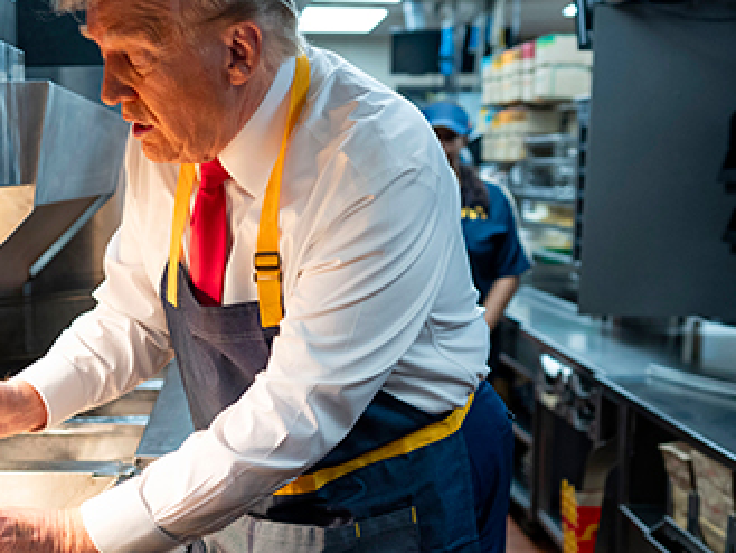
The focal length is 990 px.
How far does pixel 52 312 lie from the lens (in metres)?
2.78

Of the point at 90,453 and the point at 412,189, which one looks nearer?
the point at 412,189

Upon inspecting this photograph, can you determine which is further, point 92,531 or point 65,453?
point 65,453

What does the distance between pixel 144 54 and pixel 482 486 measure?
884 mm

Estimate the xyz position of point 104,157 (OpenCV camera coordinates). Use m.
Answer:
(-0.54, -0.24, 1.98)

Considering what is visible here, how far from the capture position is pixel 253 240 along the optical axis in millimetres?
1449

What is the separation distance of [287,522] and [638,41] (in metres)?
2.46

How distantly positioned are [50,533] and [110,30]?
64cm

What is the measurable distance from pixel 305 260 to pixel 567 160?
15.3ft

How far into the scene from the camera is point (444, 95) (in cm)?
991

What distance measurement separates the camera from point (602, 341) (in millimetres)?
4133

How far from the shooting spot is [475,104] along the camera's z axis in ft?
33.7

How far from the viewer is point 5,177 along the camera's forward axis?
1205mm

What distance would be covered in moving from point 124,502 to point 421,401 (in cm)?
48

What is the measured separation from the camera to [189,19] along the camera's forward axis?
128cm

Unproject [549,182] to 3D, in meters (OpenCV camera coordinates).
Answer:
(1.09, -0.57, 6.18)

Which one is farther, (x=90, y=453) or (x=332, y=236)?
(x=90, y=453)

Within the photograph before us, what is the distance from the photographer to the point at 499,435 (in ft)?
5.59

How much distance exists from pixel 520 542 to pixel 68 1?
13.2 ft

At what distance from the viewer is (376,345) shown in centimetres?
131

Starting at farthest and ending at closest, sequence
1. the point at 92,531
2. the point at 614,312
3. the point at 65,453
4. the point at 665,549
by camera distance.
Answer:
the point at 614,312 > the point at 665,549 > the point at 65,453 > the point at 92,531

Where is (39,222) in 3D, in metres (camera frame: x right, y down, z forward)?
(-0.80, -0.13, 2.34)

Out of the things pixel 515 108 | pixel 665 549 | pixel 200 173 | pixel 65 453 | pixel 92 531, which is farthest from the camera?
pixel 515 108
